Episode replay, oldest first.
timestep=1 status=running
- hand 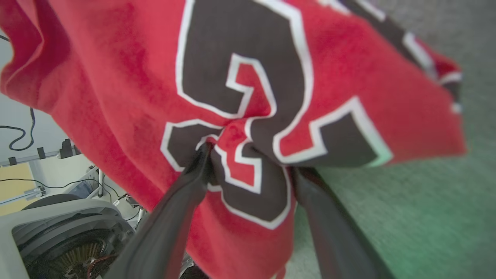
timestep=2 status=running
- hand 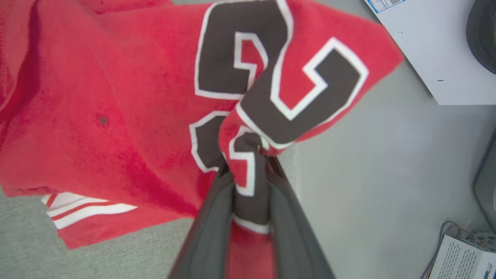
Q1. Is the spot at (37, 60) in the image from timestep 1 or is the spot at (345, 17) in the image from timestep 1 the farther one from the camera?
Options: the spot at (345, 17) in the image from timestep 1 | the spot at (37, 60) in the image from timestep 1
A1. the spot at (37, 60) in the image from timestep 1

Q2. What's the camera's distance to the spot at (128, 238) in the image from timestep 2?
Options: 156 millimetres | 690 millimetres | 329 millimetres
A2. 156 millimetres

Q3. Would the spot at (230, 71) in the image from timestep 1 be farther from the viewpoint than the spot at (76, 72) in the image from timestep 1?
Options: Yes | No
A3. No

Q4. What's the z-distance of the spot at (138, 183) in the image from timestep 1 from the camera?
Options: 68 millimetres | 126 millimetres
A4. 126 millimetres

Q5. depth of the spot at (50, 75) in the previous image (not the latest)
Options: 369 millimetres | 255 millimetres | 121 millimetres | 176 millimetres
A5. 121 millimetres

